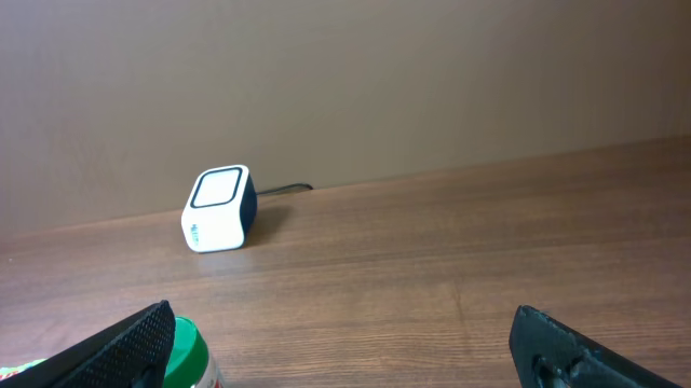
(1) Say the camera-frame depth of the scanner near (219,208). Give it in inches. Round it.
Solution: 19
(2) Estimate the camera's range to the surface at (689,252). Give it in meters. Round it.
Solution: 0.34
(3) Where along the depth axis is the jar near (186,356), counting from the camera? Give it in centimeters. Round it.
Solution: 23
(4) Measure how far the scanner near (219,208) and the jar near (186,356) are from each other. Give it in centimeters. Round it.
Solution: 29
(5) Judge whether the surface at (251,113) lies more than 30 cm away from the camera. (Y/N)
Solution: Y
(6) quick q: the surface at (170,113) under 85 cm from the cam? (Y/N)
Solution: Y
